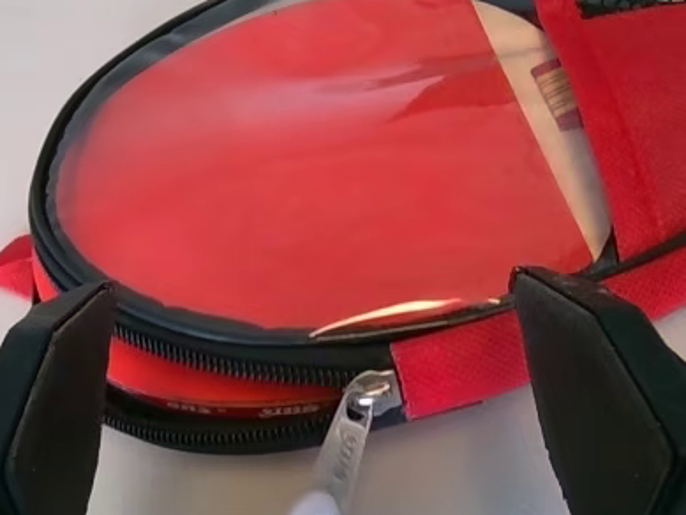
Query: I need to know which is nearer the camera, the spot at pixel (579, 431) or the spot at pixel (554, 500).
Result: The spot at pixel (579, 431).
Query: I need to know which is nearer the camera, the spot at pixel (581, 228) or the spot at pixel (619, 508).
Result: The spot at pixel (619, 508).
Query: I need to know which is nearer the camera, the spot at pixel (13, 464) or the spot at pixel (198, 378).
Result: The spot at pixel (13, 464).
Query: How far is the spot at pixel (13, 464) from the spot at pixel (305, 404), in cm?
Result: Around 8.2 centimetres.
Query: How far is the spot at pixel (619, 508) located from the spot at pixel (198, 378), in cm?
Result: Around 9.3 centimetres.
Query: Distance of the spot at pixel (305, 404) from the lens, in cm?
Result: Around 15.0 centimetres.
